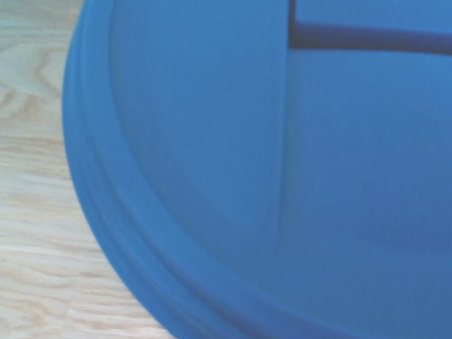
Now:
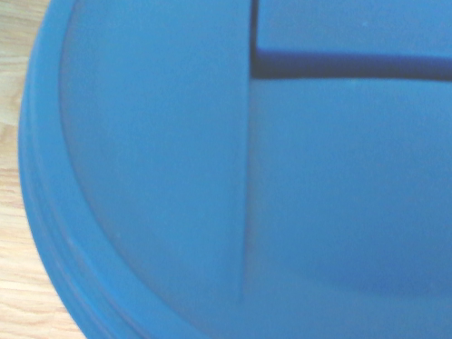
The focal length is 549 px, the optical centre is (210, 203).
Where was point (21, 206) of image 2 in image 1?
[47, 173]
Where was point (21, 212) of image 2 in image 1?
[45, 179]
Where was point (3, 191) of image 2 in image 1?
[27, 159]
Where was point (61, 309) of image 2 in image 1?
[84, 273]
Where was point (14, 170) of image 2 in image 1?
[38, 139]
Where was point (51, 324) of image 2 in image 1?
[74, 287]
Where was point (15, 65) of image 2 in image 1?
[39, 37]
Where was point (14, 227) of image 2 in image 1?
[38, 194]
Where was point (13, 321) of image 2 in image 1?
[37, 284]
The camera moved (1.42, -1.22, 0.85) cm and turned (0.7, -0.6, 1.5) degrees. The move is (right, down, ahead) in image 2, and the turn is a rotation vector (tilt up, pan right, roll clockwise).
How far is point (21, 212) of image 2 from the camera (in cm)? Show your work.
In image 1: (45, 179)
Lens distortion: small
Corrected for the turn = (45, 179) rotated by (-0.7, 0.6, -1.5) degrees = (51, 190)
Shift in x = 51 - 21 = 30 px
Pixels from centre = 51 - 210 = -159 px
Depth = (focal length × move right - pixels from centre × move ahead) / shift = (549 × 1.42 - (-159) × 0.85) / 30 = (779.58 - (-135.15)) / 30 = 914.73 / 30 = 30.5 cm
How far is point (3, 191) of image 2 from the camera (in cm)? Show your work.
In image 1: (27, 159)
Lens distortion: small
Corrected for the turn = (27, 159) rotated by (-0.7, 0.6, -1.5) degrees = (33, 171)
Shift in x = 33 - 3 = 30 px
Pixels from centre = 33 - 210 = -177 px
Depth = (focal length × move right - pixels from centre × move ahead) / shift = (549 × 1.42 - (-177) × 0.85) / 30 = (779.58 - (-150.45)) / 30 = 930.03 / 30 = 31.0 cm
